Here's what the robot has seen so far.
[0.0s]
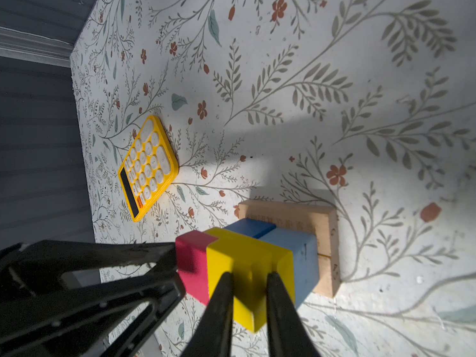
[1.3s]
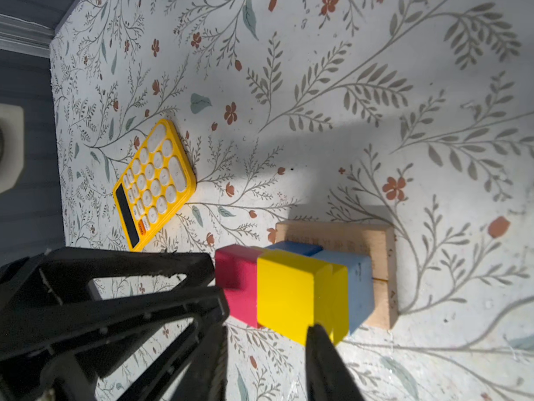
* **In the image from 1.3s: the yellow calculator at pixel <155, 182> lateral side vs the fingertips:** Left
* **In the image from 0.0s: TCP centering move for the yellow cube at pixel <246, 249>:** 0.0 inches to the left and 0.2 inches up
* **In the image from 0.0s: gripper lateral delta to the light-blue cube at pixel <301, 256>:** 1.2 inches to the right
